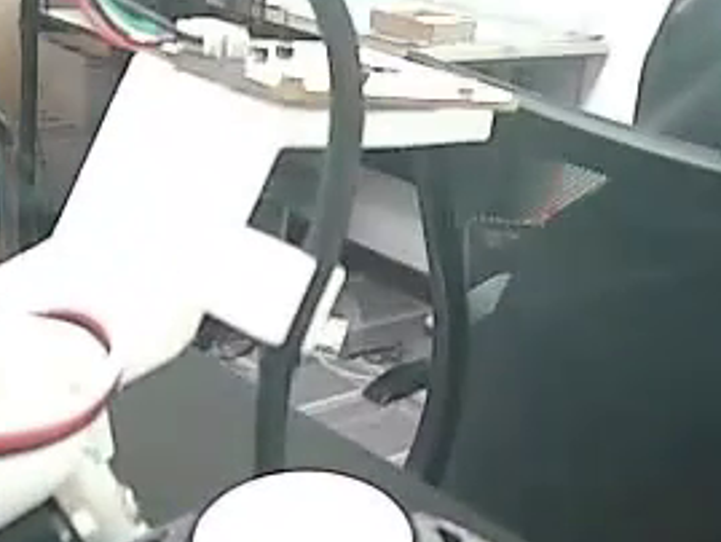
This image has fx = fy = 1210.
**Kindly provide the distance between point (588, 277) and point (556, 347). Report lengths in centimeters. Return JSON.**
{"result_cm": 4.7}

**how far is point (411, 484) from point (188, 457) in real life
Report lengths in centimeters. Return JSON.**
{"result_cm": 11.3}

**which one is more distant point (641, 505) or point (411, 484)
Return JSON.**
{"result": "point (641, 505)"}

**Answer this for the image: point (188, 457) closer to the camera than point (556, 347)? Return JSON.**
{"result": true}

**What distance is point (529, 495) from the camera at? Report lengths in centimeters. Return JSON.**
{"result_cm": 74.0}

